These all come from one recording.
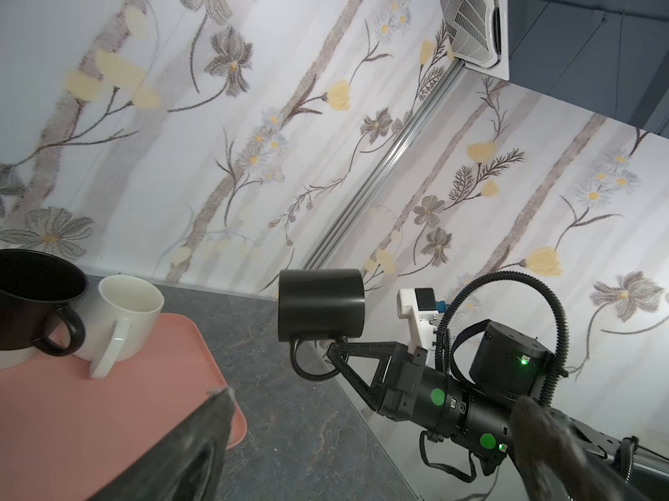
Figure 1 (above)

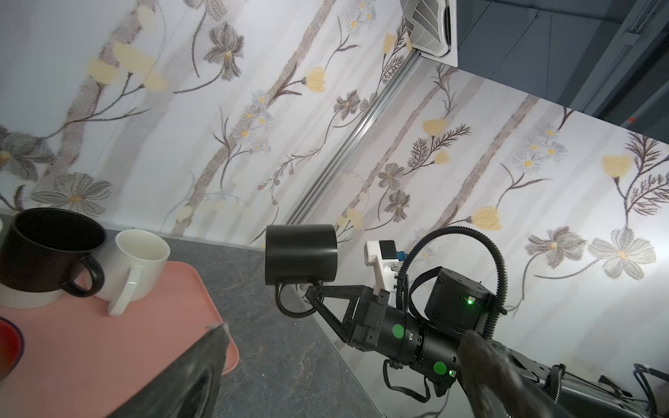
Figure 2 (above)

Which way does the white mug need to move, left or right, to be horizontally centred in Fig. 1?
right
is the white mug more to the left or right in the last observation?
left
